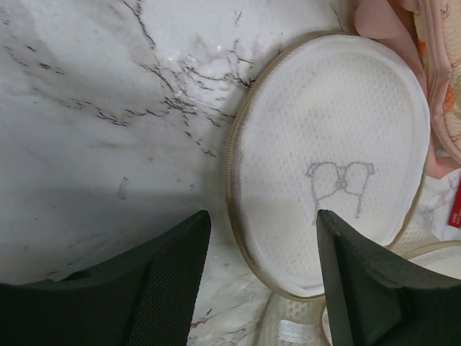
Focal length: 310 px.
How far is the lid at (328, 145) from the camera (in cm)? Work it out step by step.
Actual span ≈ 15.3 cm
Endpoints: (301, 300), (348, 34)
Span in pixels = sqrt((348 - 301)^2 + (300 - 34)^2) = 270 px
Depth = focal length * actual span / span in pixels = 310 * 15.3 / 270 = 17.6 cm
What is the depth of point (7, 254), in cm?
10.6
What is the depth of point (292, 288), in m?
0.179
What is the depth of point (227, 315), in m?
0.180
